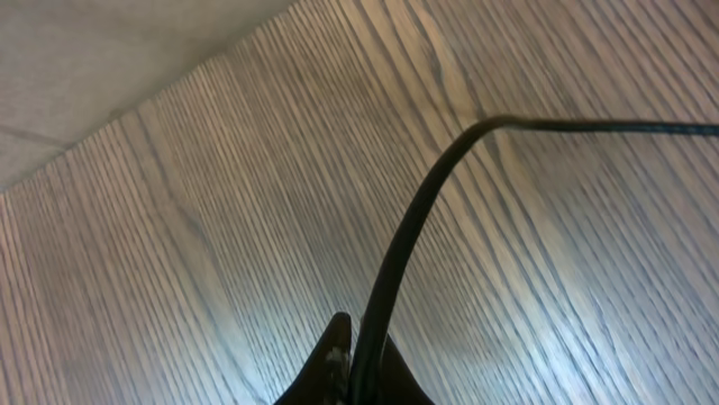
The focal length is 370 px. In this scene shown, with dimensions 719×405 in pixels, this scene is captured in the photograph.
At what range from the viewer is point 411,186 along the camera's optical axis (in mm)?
183

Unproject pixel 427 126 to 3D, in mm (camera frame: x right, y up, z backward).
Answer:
(33, 38, -183)

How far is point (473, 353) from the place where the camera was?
0.17 m

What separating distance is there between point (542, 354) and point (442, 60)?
0.15 metres

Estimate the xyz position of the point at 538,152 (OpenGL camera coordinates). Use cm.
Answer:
(8.3, 2.4, -17.1)

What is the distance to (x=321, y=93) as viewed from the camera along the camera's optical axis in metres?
0.20

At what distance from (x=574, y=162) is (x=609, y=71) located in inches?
1.77

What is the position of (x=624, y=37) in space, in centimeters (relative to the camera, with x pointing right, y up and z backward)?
(12.1, 7.6, -16.6)

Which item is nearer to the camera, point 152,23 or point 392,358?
point 392,358

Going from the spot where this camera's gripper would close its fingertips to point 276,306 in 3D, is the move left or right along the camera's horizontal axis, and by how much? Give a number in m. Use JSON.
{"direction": "left", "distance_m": 0.044}

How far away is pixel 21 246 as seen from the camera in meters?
0.24

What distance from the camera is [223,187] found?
207 millimetres

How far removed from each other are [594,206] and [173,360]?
0.23 metres

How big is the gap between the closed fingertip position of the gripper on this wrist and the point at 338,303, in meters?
0.09

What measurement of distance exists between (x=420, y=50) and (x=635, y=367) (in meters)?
0.17

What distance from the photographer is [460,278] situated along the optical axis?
17.4cm

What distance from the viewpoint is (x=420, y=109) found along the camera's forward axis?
0.18 meters

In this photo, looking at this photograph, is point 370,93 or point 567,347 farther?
point 370,93

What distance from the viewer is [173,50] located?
0.665ft

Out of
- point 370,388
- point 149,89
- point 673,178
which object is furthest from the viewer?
point 149,89

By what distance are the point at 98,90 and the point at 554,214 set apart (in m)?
0.25

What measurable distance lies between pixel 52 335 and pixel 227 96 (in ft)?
0.61

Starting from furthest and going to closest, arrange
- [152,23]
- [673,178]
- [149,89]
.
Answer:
[149,89] → [152,23] → [673,178]

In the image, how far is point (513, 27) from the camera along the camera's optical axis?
0.18 metres

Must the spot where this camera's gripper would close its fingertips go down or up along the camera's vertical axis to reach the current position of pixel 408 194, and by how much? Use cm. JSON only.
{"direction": "up", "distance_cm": 3.8}

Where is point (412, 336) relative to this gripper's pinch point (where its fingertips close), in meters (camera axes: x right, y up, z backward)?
(0.026, -0.031, -0.082)

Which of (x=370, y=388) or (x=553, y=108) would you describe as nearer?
(x=370, y=388)
